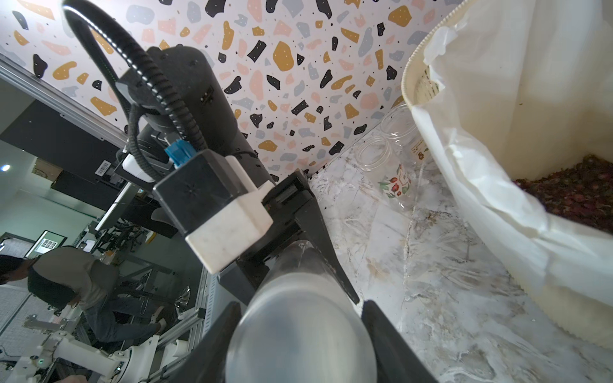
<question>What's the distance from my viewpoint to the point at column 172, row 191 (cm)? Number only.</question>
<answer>8.6</answer>
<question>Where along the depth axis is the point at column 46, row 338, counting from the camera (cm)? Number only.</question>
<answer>70.8</answer>
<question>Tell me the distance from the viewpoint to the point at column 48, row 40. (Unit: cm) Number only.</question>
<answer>49.0</answer>
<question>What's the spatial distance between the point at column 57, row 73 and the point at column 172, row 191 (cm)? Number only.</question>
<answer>74.8</answer>
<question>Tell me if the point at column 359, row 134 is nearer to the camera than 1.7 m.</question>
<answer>yes</answer>
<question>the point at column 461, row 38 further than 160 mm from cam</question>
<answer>yes</answer>
